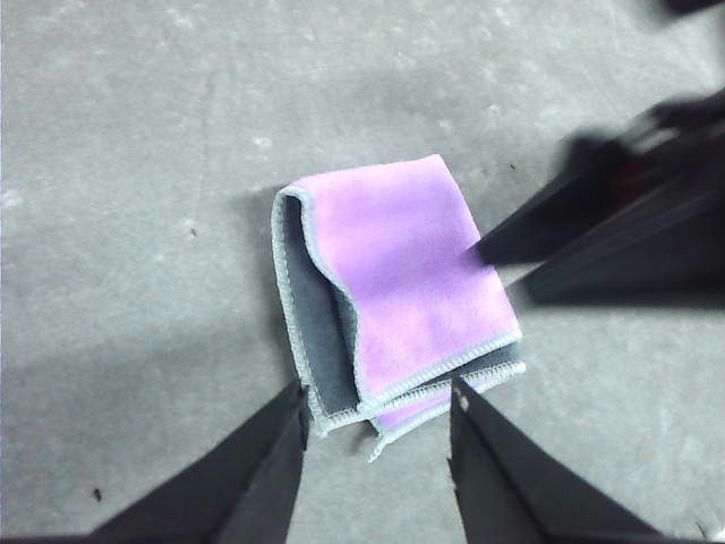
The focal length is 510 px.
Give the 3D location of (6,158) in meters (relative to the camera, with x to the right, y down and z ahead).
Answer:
(-0.178, -0.054, 0.247)

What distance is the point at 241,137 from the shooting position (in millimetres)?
296

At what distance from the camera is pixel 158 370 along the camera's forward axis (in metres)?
0.237

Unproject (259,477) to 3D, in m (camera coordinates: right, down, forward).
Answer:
(-0.020, 0.035, 0.087)

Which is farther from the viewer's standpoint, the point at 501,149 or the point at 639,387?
the point at 501,149

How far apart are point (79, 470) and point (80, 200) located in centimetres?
12.5

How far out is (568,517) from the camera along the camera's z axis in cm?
7.3

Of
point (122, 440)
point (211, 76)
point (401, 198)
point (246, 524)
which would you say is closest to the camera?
point (246, 524)

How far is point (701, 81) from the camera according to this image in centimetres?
49.7

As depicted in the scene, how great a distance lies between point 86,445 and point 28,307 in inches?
2.61

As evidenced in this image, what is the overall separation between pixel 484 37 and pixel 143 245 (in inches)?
11.85

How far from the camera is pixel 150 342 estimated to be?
24.0 cm

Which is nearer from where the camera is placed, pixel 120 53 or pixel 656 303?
pixel 656 303

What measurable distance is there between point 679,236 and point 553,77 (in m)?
0.315

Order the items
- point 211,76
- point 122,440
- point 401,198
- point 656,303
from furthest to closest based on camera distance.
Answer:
point 211,76 → point 401,198 → point 122,440 → point 656,303

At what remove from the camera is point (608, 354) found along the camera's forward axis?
334 mm

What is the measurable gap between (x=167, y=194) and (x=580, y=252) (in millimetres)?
207

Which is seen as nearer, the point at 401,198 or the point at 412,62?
the point at 401,198

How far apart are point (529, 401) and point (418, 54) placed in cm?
24.9

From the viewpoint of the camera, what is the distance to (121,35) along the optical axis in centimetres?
29.2

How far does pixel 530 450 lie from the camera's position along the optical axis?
0.304 ft

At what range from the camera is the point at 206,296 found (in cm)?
25.7

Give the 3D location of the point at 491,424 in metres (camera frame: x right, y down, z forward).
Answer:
(0.023, 0.031, 0.103)
